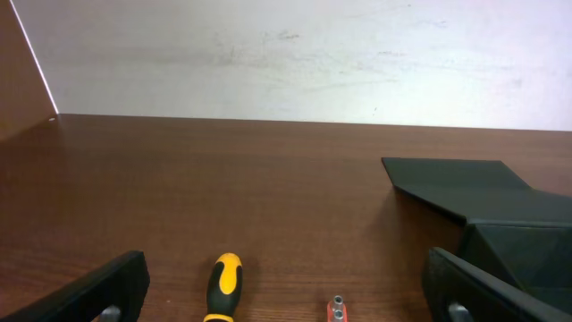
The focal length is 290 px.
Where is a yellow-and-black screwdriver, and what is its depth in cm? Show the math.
Pixel: (225, 282)
Edge pixels: (208, 286), (240, 290)
Size in pixels = sqrt((240 - 208)**2 + (290 - 286)**2) = 32 px
Real size ~ 2.7 cm
Depth = focal length * real size / size in pixels = 290 * 2.7 / 32 = 24.5 cm
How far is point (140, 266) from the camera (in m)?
0.09
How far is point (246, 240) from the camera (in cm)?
33.2
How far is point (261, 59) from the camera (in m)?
0.57
